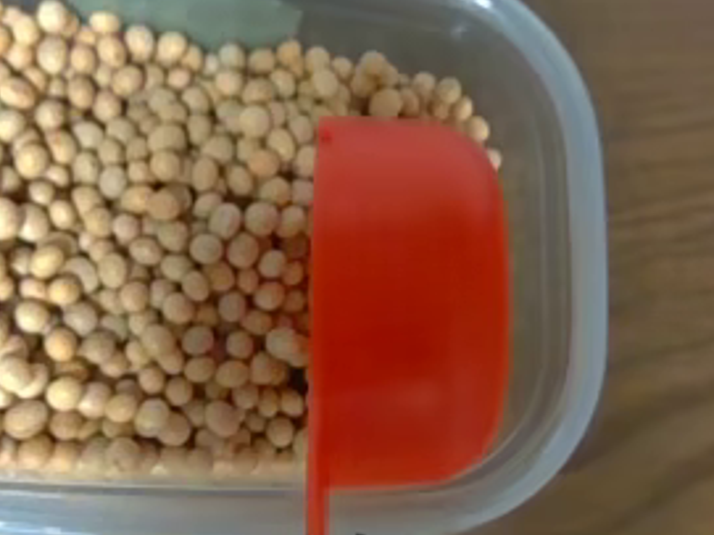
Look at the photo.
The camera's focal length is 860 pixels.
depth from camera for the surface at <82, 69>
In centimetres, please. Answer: 17.9
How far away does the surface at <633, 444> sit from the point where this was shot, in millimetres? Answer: 259
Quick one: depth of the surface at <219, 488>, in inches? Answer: 6.6
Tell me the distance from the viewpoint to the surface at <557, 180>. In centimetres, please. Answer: 19.0
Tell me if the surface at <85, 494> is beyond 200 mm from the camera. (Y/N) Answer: N
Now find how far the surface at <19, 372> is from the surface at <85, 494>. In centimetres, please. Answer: 2.8
